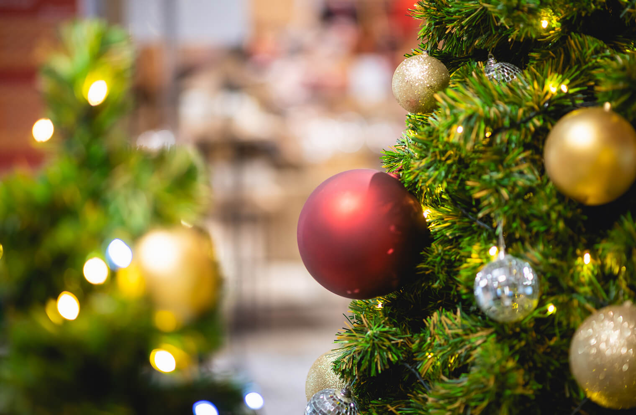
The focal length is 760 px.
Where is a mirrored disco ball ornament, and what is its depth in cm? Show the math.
Position in the image: (507, 289)
Edge pixels: (506, 322), (507, 254)
Size in the image = √((507 − 506)² + (322 − 254)²) = 68 px
Real size ≈ 5.4 cm
Depth = focal length × real size ÷ size in the image = 760 × 5.4 ÷ 68 = 60.4 cm
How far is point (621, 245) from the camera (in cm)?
61.3
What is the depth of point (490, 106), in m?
0.638
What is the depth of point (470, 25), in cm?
72.8
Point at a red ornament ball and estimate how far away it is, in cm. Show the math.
Position in the image: (362, 233)
Edge pixels: (320, 283), (401, 183)
Size in the image = √((401 − 320)² + (283 − 183)²) = 129 px
Real size ≈ 11.7 cm
Depth = focal length × real size ÷ size in the image = 760 × 11.7 ÷ 129 = 68.9 cm
